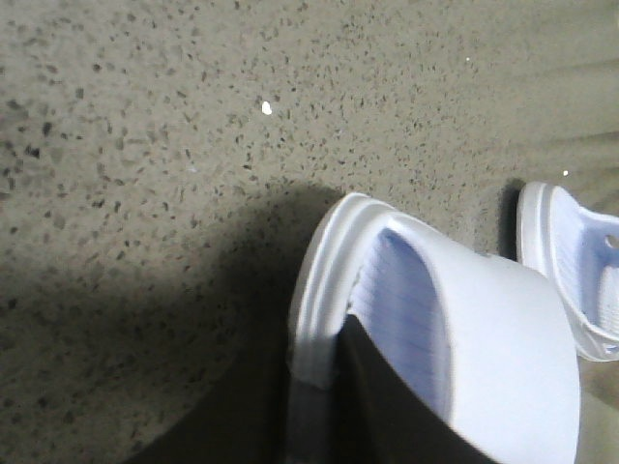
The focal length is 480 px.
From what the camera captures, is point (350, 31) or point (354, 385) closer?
point (354, 385)

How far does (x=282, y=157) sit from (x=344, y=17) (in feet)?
0.235

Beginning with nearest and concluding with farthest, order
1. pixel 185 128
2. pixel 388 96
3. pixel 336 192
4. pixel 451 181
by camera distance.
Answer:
pixel 185 128, pixel 336 192, pixel 388 96, pixel 451 181

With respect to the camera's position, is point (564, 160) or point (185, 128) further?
point (564, 160)

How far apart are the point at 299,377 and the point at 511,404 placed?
85 mm

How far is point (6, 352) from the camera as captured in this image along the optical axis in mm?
102

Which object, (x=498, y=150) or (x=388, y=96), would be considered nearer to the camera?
(x=388, y=96)

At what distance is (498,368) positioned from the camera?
0.149m

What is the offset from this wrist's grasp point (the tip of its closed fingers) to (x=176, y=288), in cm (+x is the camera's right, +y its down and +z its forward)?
(-3.7, -1.2, 1.7)

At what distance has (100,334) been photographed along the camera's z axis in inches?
4.61

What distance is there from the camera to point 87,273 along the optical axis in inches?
4.56

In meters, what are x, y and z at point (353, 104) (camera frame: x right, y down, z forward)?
(0.018, -0.045, 0.198)

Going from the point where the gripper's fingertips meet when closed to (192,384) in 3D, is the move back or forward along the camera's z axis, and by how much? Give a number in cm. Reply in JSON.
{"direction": "forward", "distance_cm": 1.9}

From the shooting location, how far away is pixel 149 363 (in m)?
0.126

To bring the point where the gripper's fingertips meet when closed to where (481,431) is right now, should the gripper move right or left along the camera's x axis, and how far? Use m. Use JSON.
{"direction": "right", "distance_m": 0.049}

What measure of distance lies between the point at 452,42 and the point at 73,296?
235 millimetres

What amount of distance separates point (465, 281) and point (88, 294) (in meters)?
0.111

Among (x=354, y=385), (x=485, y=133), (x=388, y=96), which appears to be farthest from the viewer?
(x=485, y=133)

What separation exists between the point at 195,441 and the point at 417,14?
23.0 centimetres

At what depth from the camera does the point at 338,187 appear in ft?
0.616

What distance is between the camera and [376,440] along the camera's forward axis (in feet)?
0.217

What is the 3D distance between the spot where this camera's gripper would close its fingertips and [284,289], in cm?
4.8

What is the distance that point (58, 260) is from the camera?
11.1 cm

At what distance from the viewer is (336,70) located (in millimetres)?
191

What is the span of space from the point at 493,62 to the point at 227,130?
0.228m

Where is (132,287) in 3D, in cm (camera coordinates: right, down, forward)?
(-4.6, 1.9, 12.4)

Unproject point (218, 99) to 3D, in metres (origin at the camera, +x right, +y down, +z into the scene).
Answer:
(-0.028, -0.035, 0.147)
